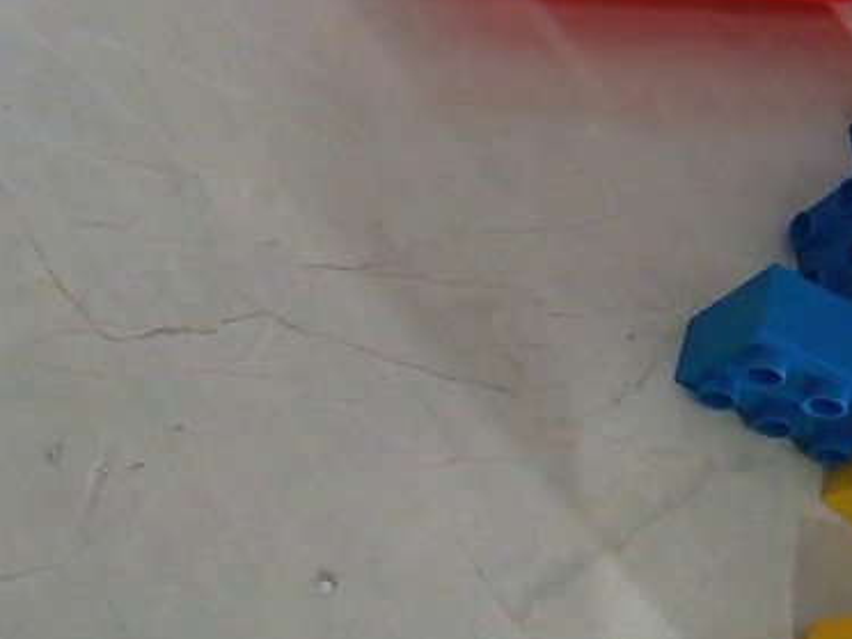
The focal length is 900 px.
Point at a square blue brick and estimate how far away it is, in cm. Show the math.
Location: (809, 365)
Endpoints: (781, 436), (851, 302)
Size in pixels = √((851 - 781)² + (436 - 302)²) = 151 px
Physical size ≈ 3.5 cm
Distance = focal length × physical size / size in pixels = 900 × 3.5 / 151 = 20.9 cm
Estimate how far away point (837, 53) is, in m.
0.271
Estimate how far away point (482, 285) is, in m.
0.216
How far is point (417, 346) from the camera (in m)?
0.207
